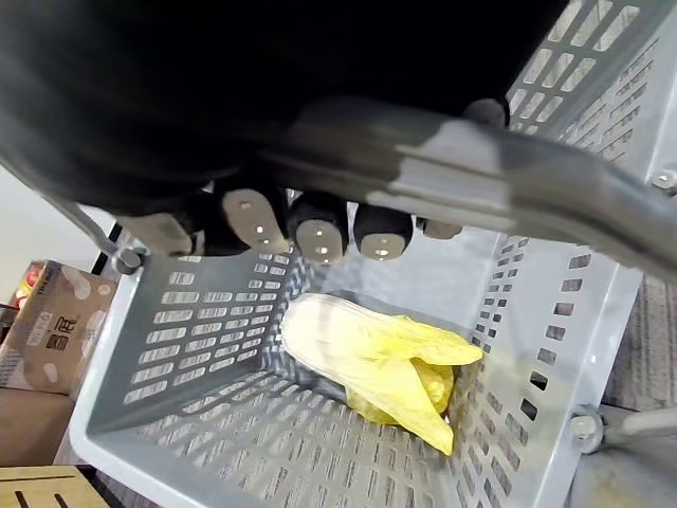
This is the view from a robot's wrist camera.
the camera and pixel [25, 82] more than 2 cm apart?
yep

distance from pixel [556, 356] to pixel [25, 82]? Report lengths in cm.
20.0 cm or so.

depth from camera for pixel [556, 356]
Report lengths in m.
Maybe 0.154 m.

